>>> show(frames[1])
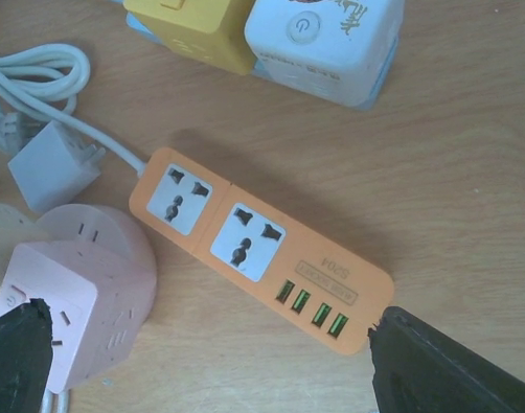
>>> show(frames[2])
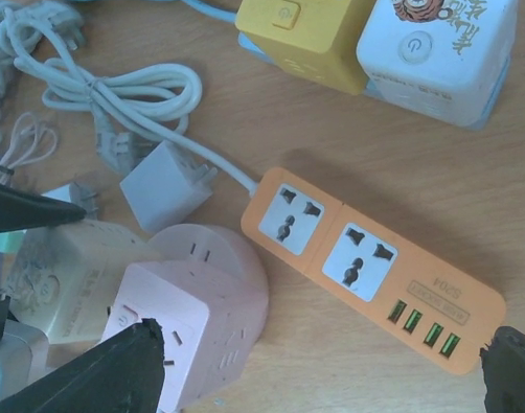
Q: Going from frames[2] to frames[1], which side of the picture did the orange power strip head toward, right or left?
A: left
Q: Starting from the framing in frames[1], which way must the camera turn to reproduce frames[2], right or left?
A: left
